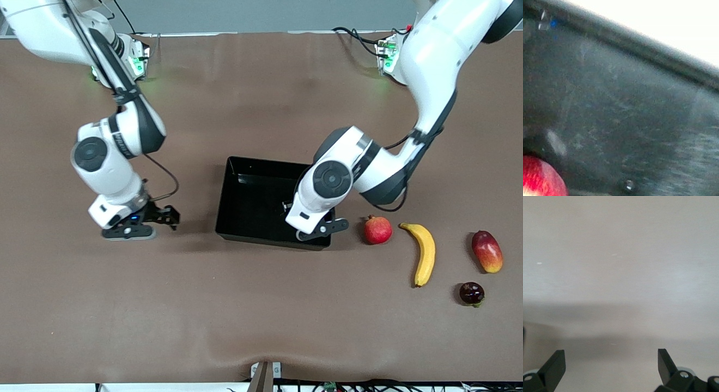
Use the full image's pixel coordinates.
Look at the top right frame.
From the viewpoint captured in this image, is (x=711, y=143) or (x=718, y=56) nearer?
(x=718, y=56)

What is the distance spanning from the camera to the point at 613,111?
0.272m

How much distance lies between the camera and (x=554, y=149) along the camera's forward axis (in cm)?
27.3

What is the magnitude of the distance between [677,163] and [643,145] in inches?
1.45

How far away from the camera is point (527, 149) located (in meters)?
0.269

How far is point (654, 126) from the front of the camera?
0.923 ft

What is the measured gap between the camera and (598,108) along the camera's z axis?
10.59 inches

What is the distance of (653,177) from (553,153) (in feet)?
0.304

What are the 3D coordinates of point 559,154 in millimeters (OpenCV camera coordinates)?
(-53, 50, 275)

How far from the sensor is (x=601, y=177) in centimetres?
28.7

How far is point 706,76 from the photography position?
0.274 m

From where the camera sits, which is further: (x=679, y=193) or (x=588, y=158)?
(x=679, y=193)

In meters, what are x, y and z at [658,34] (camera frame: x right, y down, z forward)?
(0.027, -0.049, 0.261)

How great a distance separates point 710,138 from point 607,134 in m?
0.089

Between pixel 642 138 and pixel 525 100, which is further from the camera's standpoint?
pixel 642 138

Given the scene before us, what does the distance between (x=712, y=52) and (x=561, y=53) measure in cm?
12.0

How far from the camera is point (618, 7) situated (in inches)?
9.86

